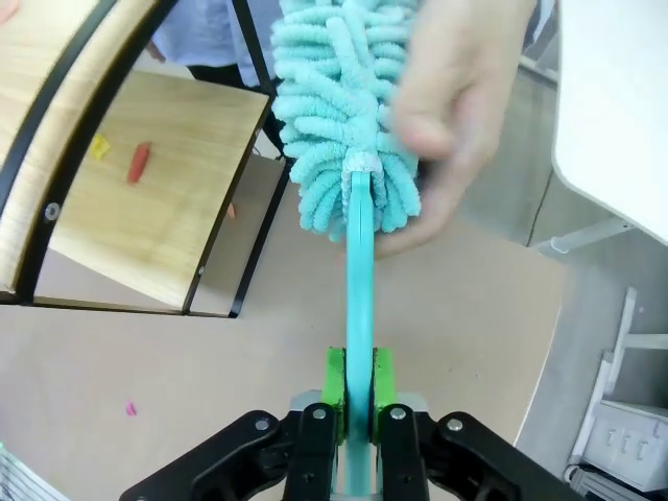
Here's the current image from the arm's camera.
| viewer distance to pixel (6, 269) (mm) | 103 |
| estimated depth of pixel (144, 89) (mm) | 316 |
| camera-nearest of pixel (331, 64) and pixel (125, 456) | pixel (331, 64) |
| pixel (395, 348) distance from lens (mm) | 436 |
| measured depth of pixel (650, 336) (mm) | 1055 |
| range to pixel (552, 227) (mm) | 1313 |
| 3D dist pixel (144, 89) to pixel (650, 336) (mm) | 1665 |
